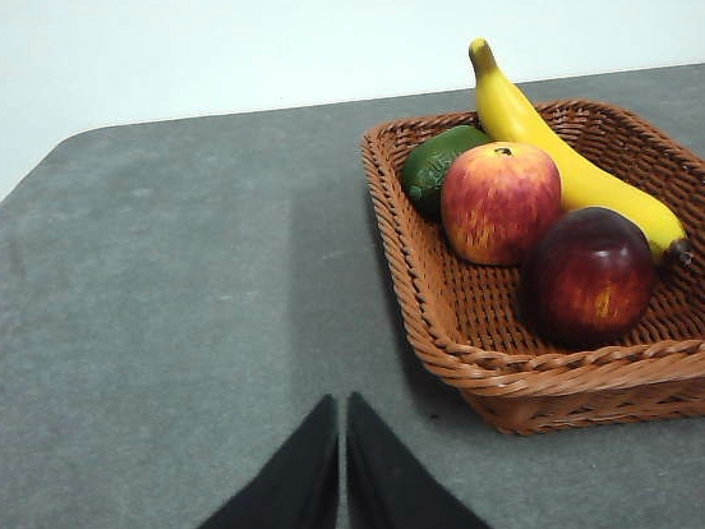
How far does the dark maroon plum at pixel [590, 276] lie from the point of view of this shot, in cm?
26.5 cm

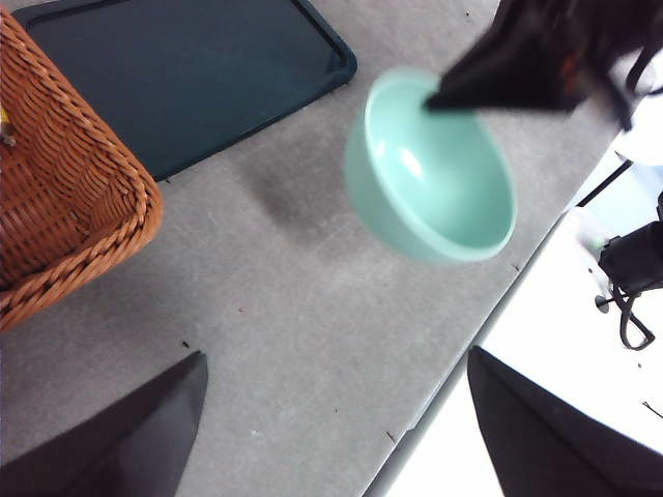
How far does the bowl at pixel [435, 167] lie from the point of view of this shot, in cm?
35.3 cm

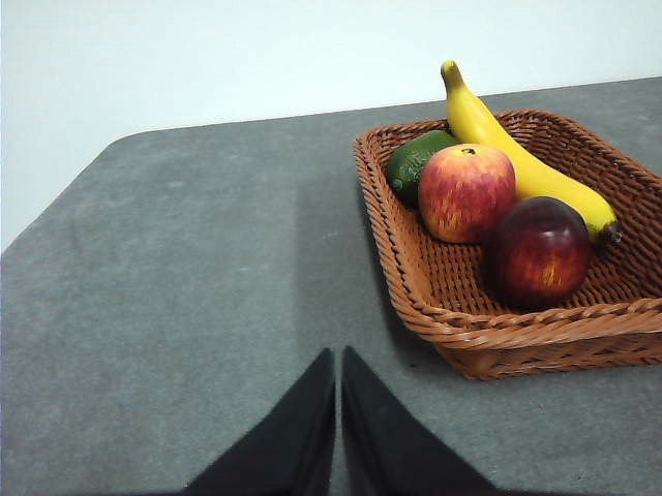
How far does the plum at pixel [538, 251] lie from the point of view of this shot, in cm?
26.4 cm

